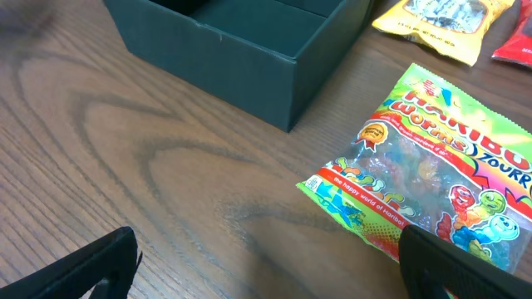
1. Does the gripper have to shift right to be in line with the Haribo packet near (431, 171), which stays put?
Yes.
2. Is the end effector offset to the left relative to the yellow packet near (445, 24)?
Yes.
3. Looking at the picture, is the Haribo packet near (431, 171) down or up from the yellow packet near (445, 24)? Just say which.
Down.
